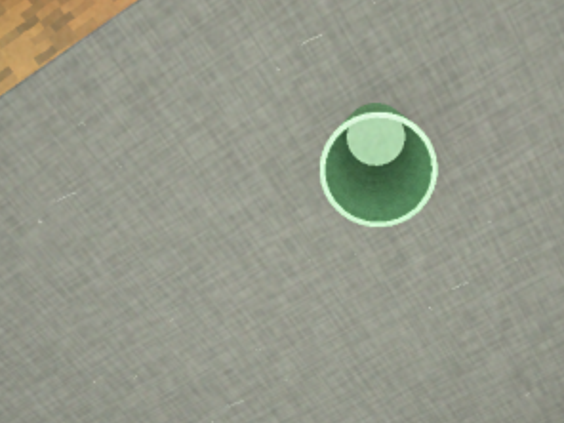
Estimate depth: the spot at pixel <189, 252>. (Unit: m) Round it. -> ~0.51 m.
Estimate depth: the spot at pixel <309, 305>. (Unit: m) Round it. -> ~0.51 m.
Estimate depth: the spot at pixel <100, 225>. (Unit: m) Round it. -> ~0.51 m.
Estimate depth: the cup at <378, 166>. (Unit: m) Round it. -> ~0.46 m.
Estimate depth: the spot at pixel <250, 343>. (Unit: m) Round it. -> ~0.53 m.
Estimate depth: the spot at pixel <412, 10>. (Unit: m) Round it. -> ~0.43 m.
